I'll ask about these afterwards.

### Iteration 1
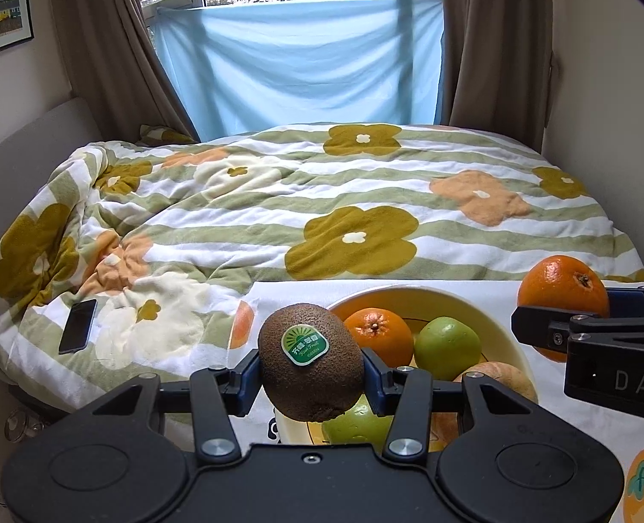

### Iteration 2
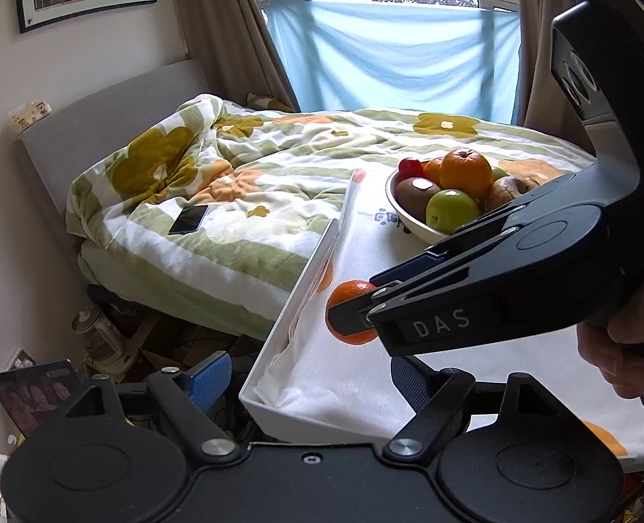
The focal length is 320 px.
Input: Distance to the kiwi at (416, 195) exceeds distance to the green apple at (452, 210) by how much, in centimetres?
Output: 4.8
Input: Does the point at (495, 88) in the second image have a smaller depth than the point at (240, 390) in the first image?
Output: no
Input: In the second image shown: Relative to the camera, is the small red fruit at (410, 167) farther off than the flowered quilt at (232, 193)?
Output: no
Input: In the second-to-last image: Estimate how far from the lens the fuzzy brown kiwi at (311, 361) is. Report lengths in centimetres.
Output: 13.0
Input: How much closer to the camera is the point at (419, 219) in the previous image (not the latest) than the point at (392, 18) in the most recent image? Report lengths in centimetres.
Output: 52.3
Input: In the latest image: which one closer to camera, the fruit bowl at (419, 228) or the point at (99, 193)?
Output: fruit bowl at (419, 228)
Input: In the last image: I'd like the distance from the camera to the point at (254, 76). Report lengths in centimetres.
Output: 153.9
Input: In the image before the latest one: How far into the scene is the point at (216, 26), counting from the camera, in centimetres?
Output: 108.8
